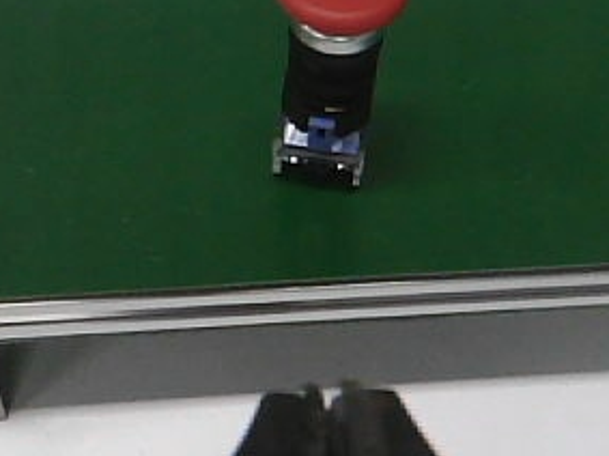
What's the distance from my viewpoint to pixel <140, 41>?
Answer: roughly 38.3 cm
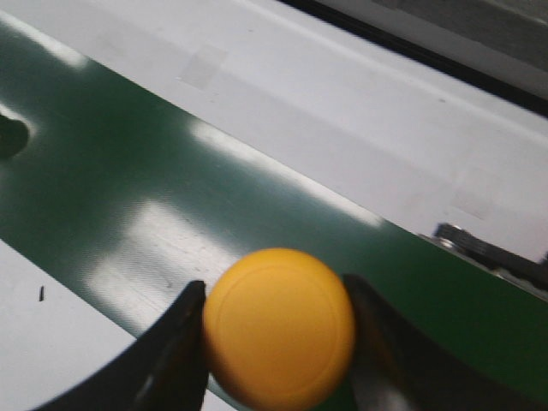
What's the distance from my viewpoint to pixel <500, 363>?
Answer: roughly 24.3 cm
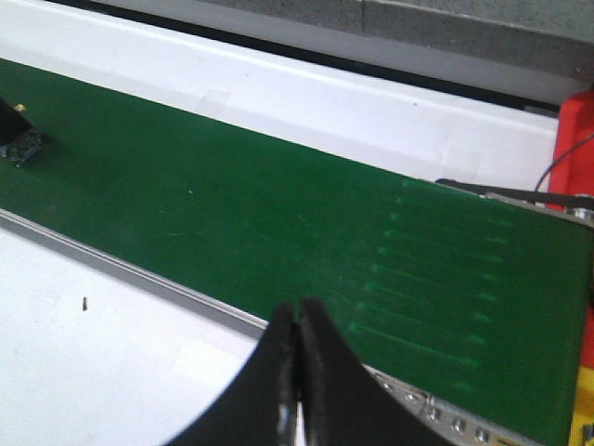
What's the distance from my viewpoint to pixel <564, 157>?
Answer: roughly 39.5 cm
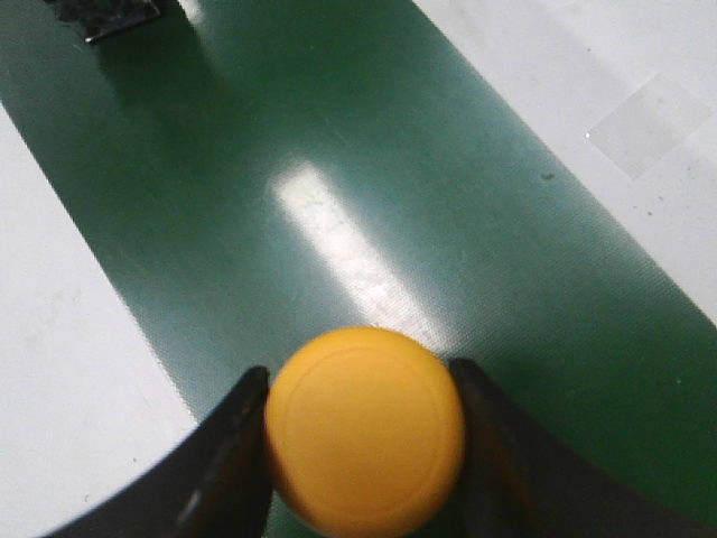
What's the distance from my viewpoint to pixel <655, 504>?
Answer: roughly 6.6 cm
